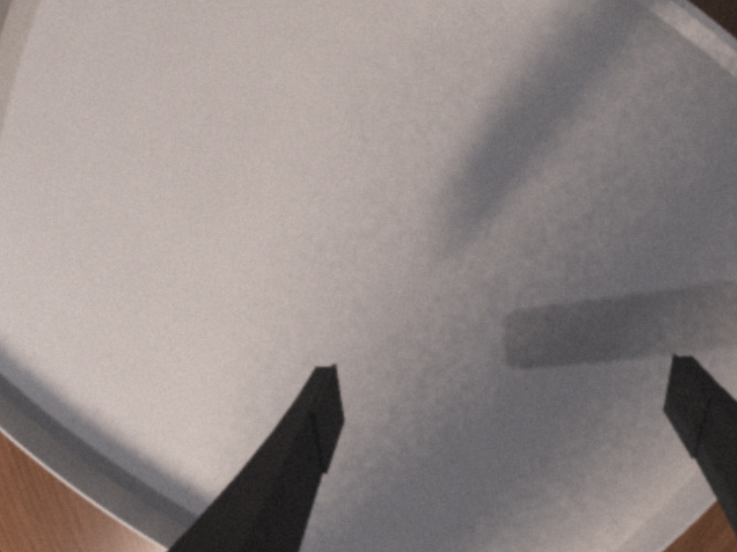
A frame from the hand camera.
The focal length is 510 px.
Taking the tray at pixel 385,225 as the closer one, how much farther is the surface at 131,458? (Unit: centimeters) around 5.1 cm
Range to the surface at 313,171? (Unit: centimeters) around 12.8 cm
Given the surface at 675,269 and the surface at 493,414, return the one farther from the camera. the surface at 493,414
